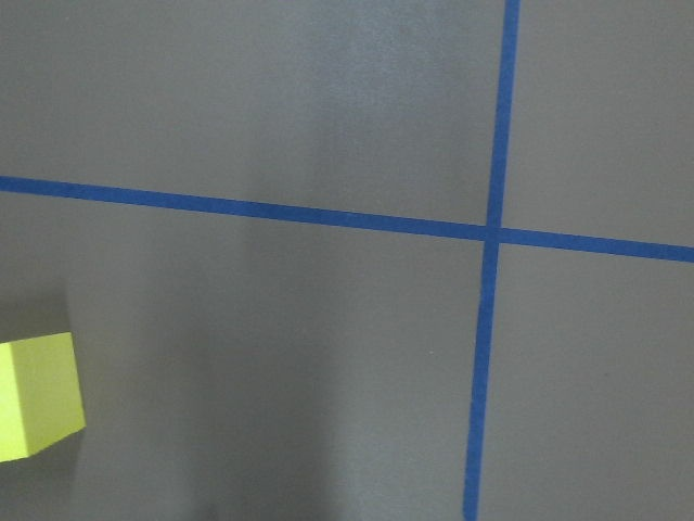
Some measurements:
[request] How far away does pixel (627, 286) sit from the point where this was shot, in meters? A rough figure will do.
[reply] The camera is 0.33m from pixel (627, 286).
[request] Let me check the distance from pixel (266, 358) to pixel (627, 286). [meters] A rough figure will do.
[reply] Just about 0.24m.
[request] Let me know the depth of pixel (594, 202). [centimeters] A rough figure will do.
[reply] Roughly 33cm from the viewpoint.
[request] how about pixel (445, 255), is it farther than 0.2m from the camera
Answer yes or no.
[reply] yes
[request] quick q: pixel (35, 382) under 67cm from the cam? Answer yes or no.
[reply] yes
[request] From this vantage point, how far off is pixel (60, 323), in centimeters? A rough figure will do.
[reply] Looks like 33cm.
